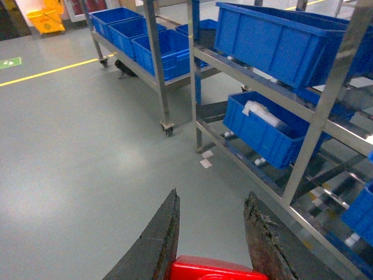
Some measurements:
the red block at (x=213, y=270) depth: 7.6 cm.
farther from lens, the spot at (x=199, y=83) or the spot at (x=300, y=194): The spot at (x=199, y=83).
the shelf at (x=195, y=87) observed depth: 117.4 cm.
